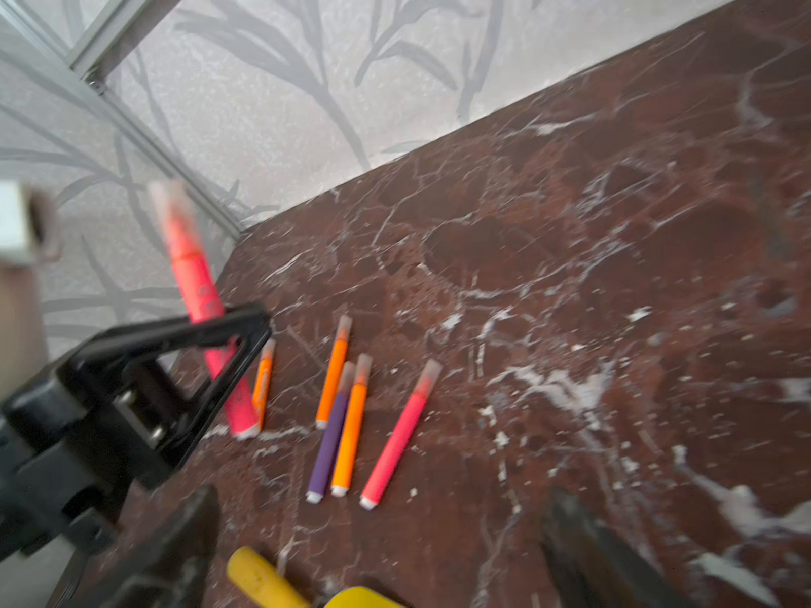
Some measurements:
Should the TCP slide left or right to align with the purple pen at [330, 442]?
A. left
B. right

A

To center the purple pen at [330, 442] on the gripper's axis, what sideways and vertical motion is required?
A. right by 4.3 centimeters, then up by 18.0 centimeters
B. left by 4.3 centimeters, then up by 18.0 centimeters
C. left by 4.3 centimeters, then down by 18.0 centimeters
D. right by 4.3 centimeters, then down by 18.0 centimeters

C

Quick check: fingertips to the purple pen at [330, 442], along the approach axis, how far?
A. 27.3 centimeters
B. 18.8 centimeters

B

